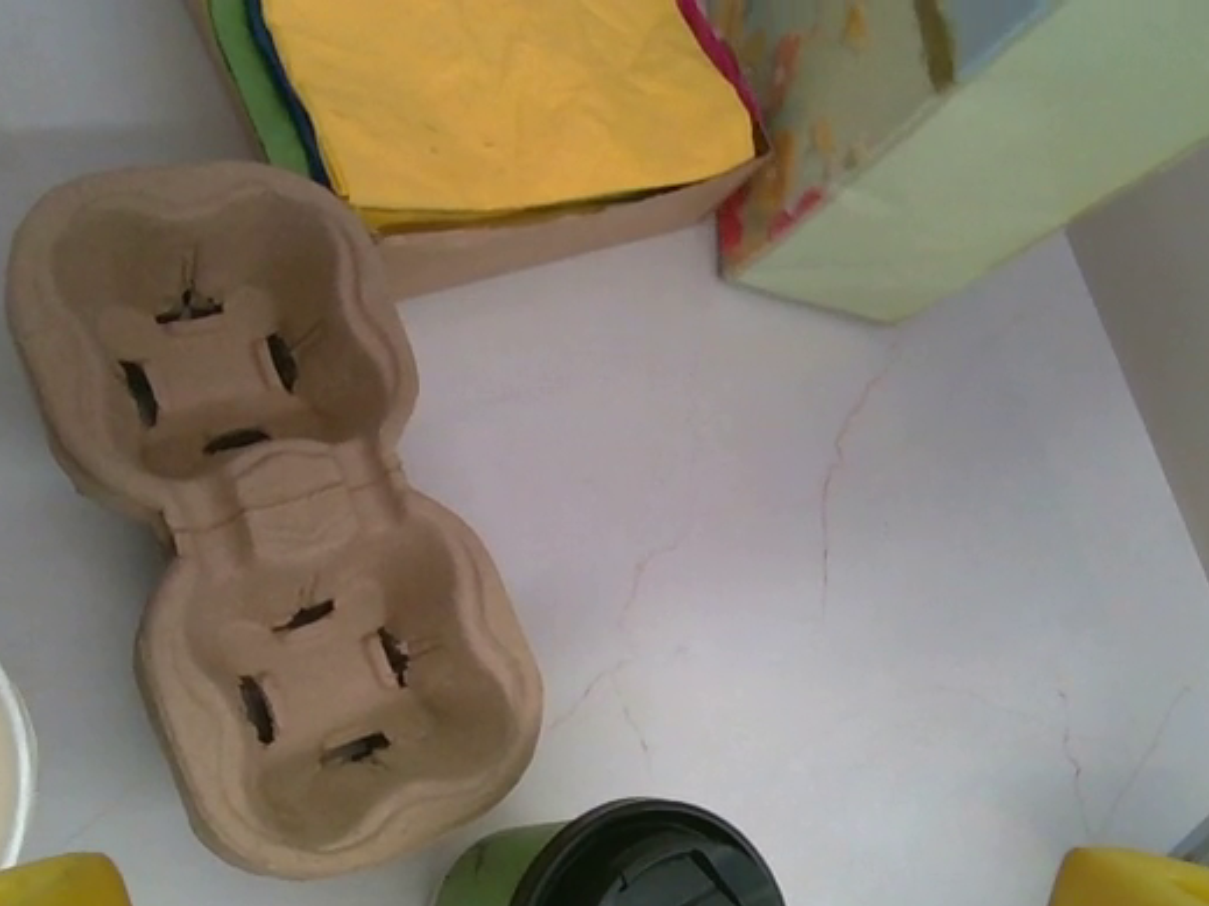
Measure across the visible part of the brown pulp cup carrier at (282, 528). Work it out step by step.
Actual span ≈ 21.1 cm
Edge pixels: (147, 171), (405, 853)
Span in pixels = √((405 - 147)² + (853 - 171)²) = 729 px
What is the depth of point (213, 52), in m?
0.35
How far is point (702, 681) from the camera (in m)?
0.40
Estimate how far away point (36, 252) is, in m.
0.25
